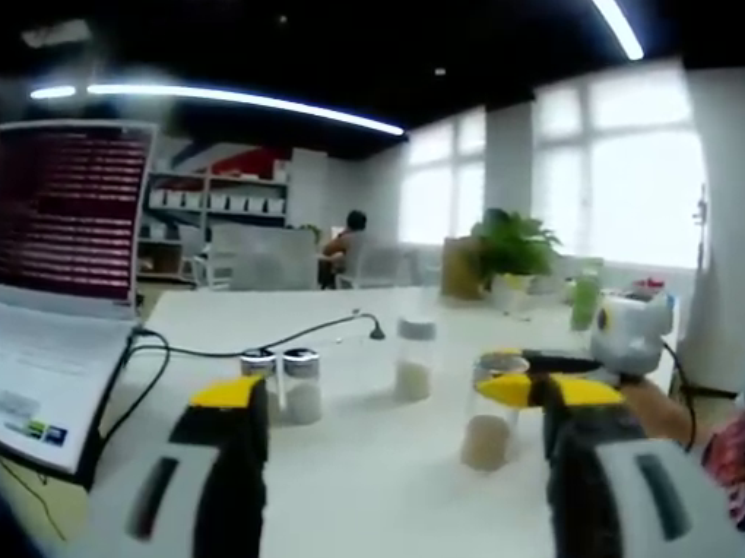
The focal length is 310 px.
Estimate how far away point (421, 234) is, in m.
4.181
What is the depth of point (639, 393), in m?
0.192
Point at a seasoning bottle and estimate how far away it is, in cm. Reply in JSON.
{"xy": [417, 360], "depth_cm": 41.7}
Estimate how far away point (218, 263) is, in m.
2.136
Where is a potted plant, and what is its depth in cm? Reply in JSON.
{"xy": [517, 250], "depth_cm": 109.0}
